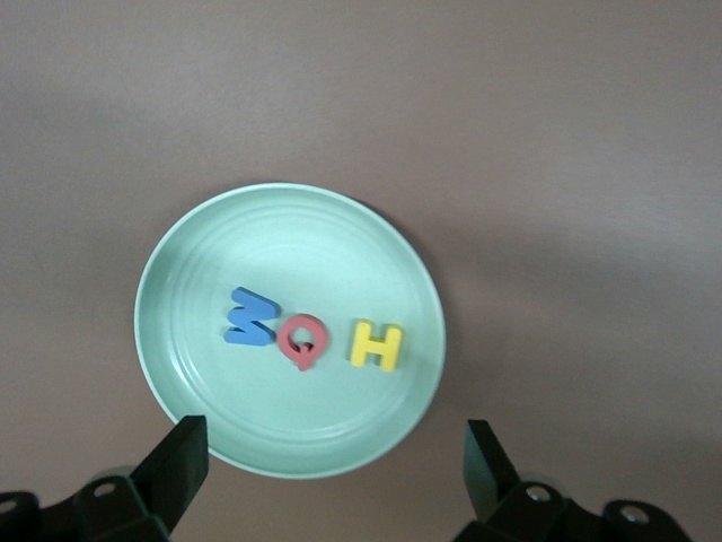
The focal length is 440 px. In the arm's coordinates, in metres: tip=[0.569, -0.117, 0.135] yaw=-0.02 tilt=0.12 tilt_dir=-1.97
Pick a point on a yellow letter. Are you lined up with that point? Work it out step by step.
Yellow letter: at (387, 347)
Spot straight below the gripper: (357, 330)
Offset right in the picture: about 0.019 m
Offset up in the picture: about -0.012 m
Picture right, in the arm's axes = (cos(yaw), sin(yaw)) = (cos(-0.02), sin(-0.02)) = (1.000, -0.020)
Picture up, in the arm's axes = (-sin(yaw), cos(yaw)) = (0.020, 1.000)
Move = offset right * picture right + offset up * picture up = 0.019 * (1.000, -0.020) + (-0.012) * (0.020, 1.000) = (0.019, -0.012) m
Target = tip + move = (0.569, -0.117) + (0.019, -0.012) = (0.588, -0.129) m
Length of the move = sqrt(0.019^2 + (-0.012)^2) = 0.022 m
Lined up (within 0.02 m)? 0.022 >= 0.02, so no
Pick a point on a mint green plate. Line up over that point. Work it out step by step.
Mint green plate: at (301, 245)
Spot straight below the gripper: (357, 330)
Offset right in the picture: about -0.036 m
Offset up in the picture: about 0.056 m
Picture right, in the arm's axes = (cos(yaw), sin(yaw)) = (cos(-0.02), sin(-0.02)) = (1.000, -0.020)
Picture up, in the arm's axes = (-sin(yaw), cos(yaw)) = (0.020, 1.000)
Move = offset right * picture right + offset up * picture up = -0.036 * (1.000, -0.020) + 0.056 * (0.020, 1.000) = (-0.035, 0.057) m
Target = tip + move = (0.569, -0.117) + (-0.035, 0.057) = (0.534, -0.060) m
Length of the move = sqrt((-0.035)^2 + 0.057^2) = 0.067 m
Lined up before moving (within 0.02 m)? 0.067 >= 0.02, so no
